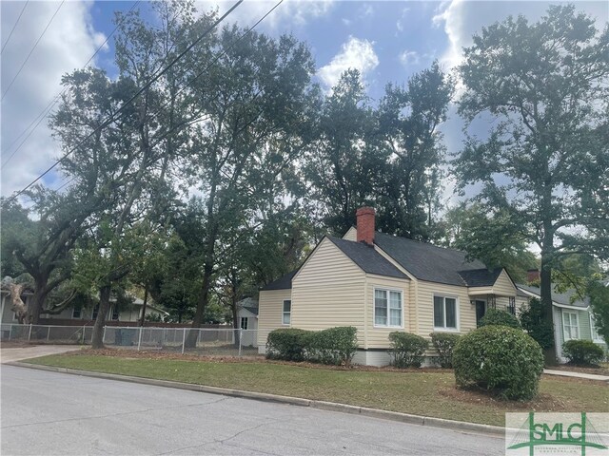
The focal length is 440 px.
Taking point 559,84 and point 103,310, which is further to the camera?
point 103,310

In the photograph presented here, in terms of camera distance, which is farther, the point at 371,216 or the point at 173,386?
the point at 371,216

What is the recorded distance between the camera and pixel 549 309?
2089cm

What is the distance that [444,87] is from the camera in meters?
36.2

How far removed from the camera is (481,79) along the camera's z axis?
74.0ft

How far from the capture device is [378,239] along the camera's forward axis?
837 inches

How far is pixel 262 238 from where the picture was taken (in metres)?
28.2

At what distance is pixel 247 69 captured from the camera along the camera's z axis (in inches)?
1126

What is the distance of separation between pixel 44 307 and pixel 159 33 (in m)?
27.0

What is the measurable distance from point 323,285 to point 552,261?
34.6 feet

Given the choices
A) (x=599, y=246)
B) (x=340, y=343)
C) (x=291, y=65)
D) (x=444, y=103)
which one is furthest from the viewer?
(x=444, y=103)

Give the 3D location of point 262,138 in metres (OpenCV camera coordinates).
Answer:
(-3.01, -6.40, 31.41)

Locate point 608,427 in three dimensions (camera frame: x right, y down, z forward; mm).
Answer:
(5431, 3578, 7883)

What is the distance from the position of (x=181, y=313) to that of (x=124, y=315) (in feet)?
18.6

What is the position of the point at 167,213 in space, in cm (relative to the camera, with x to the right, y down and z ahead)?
(-897, -97, 2898)

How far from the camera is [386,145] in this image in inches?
1425

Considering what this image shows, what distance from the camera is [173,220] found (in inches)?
1138

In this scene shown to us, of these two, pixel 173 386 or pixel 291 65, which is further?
pixel 291 65

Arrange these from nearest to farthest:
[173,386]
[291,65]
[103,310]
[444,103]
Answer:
[173,386] → [103,310] → [291,65] → [444,103]

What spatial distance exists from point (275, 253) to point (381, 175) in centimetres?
1226

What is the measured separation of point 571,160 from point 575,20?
6793 millimetres

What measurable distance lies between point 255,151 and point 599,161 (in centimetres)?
2036

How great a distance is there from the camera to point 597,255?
63.8ft
